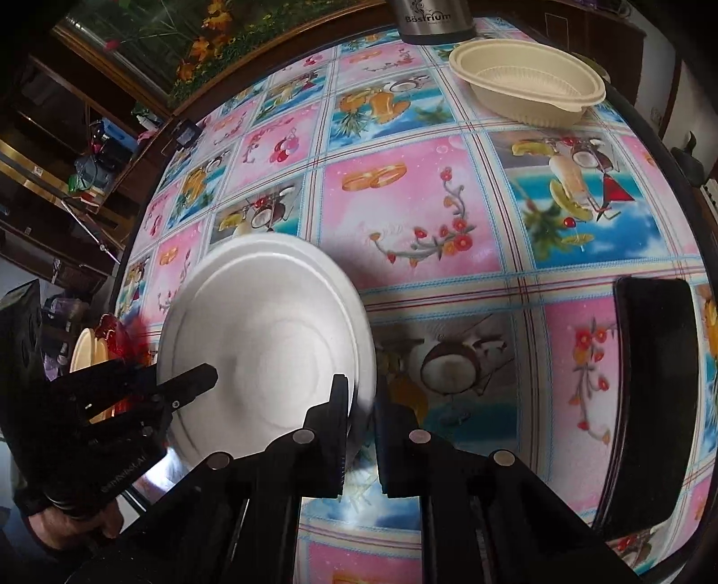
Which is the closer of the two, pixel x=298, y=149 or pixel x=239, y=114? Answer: Pixel x=298, y=149
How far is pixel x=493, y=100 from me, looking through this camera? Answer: 0.152 m
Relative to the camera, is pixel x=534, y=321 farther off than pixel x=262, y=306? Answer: Nope
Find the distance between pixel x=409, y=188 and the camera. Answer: 0.188 m
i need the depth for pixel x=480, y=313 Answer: 0.146 m
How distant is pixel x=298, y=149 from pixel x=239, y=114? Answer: 0.277 m
